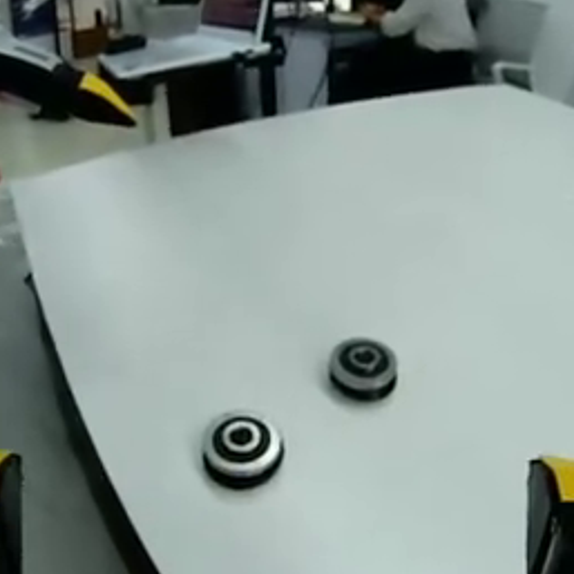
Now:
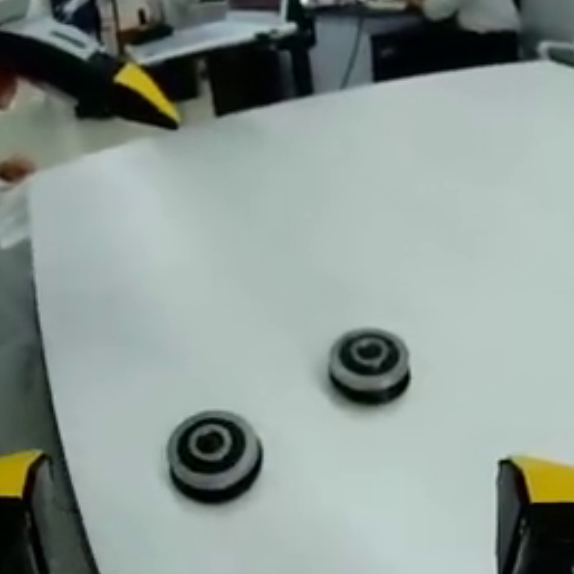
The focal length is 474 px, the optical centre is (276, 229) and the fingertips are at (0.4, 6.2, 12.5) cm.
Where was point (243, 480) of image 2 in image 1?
[268, 469]
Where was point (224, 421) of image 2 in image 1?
[251, 418]
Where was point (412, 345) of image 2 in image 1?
[397, 351]
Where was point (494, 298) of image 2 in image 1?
[465, 312]
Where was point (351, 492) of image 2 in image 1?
[358, 476]
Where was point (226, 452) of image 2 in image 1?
[255, 444]
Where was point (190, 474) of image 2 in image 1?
[223, 463]
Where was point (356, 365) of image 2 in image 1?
[354, 368]
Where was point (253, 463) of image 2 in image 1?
[276, 455]
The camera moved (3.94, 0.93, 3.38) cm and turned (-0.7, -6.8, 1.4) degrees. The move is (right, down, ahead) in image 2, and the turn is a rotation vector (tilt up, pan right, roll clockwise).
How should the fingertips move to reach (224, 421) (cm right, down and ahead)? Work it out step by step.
Same point in image 1: (251, 418)
Lens distortion: large, but it has little effect on this depth
Corrected for the turn = (251, 418) rotated by (0.7, 6.8, -1.4) degrees = (312, 411)
Disparity in x = 312 - 224 = 88 px
Pixels from centre = 312 - 276 = 36 px
Depth = (focal length * move right - pixels from centre * move ahead) / disparity = (474 * 3.94 - 36 * 3.38) / 88 = (1867.56 - 121.68) / 88 = 1745.88 / 88 = 19.8 cm
Right of the camera ≈ -2.3 cm
Down from the camera ≈ 8.6 cm
From the fingertips = (right, down, depth) - fingertips = (-2.3, 8.6, 19.8) - (0.4, 6.2, 12.5) = (-2.7, 2.4, 7.3) cm
Would the fingertips close on that exact spot? no
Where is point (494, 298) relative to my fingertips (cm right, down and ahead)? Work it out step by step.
Same point in image 1: (465, 312)
Lens distortion: too large to triangulate
Depth by eye ≈ 29.0 cm
Right of the camera ≈ 14.6 cm
Down from the camera ≈ 4.6 cm
From the fingertips = (right, down, depth) - fingertips = (14.6, 4.6, 29.0) - (0.4, 6.2, 12.5) = (14.2, -1.6, 16.5) cm
Would the fingertips close on that exact spot? no
